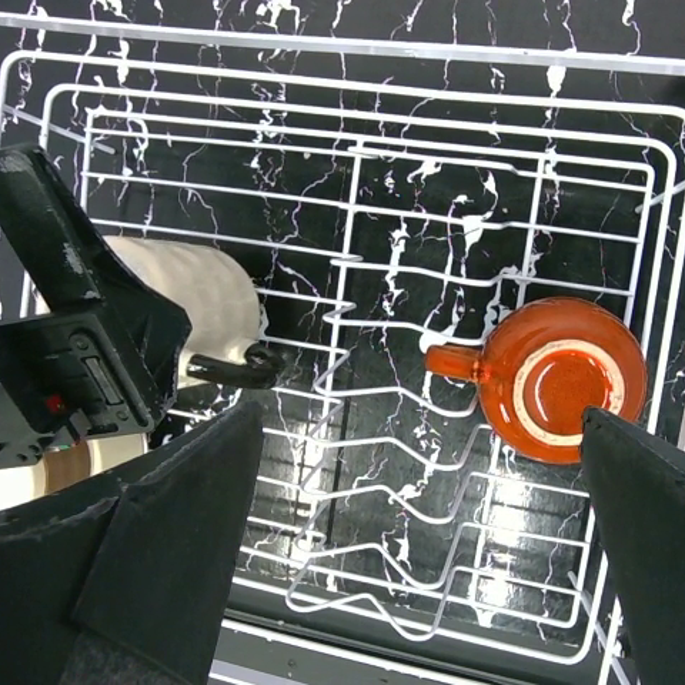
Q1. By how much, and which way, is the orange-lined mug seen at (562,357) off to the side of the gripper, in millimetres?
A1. My estimate is 65 mm right.

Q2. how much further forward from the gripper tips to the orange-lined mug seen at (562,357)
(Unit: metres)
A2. Estimated 0.078 m.

